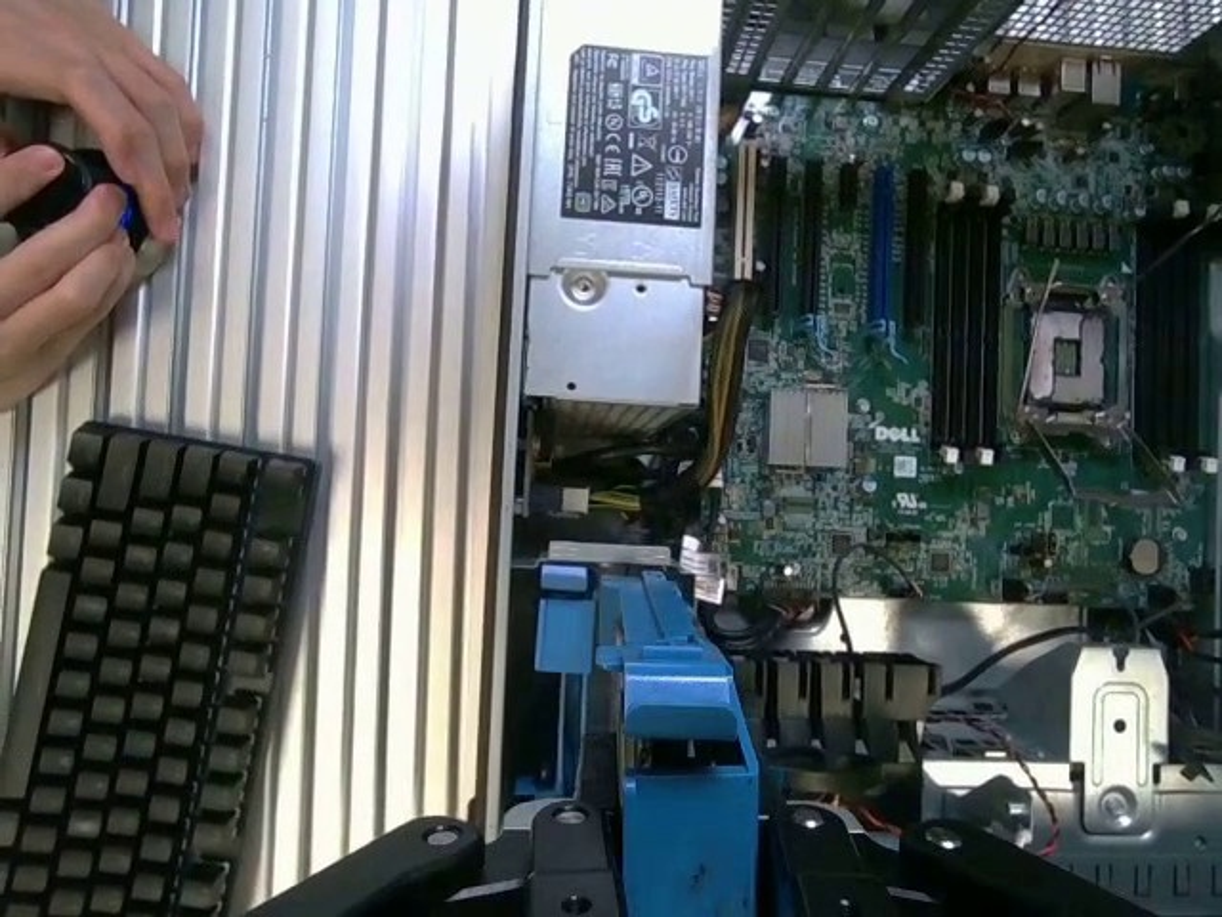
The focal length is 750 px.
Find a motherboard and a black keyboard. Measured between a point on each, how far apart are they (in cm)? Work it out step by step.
Motherboard: pixel (978, 386), depth ≈ 42.1 cm
Black keyboard: pixel (138, 717), depth ≈ 37.3 cm
Offset in the image plane ≈ 47.6 cm
Depth offset = 42.1 - 37.3 = 4.8 cm
Straight-line distance = √(offset in the image plane² + depth offset²) = √(47.6² + 4.8²) = 47.8 cm
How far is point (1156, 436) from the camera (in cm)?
42.7
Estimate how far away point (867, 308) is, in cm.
41.9
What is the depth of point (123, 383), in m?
0.411
